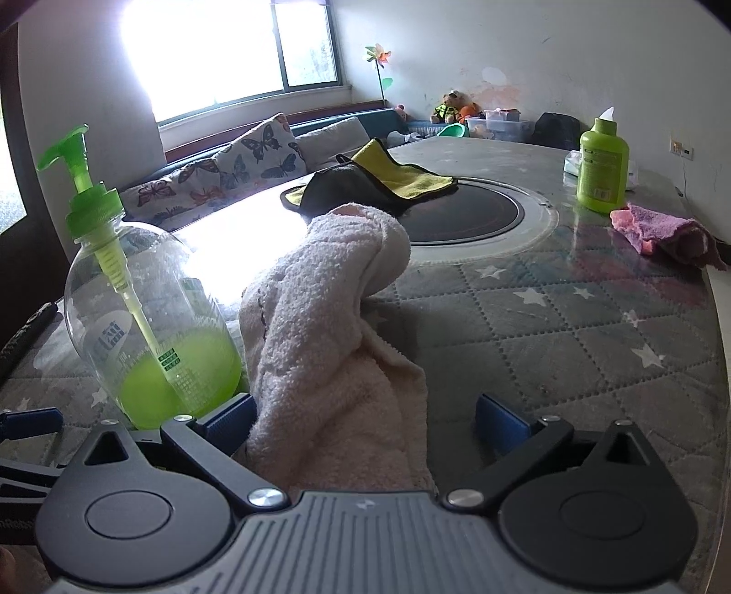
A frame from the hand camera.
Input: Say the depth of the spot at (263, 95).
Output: Around 2.39 m.
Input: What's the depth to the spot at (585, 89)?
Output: Close to 1.46 m.
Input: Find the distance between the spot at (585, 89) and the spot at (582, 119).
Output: Somewhere around 0.22 m.
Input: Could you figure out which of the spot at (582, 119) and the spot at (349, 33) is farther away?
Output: The spot at (349, 33), by depth.
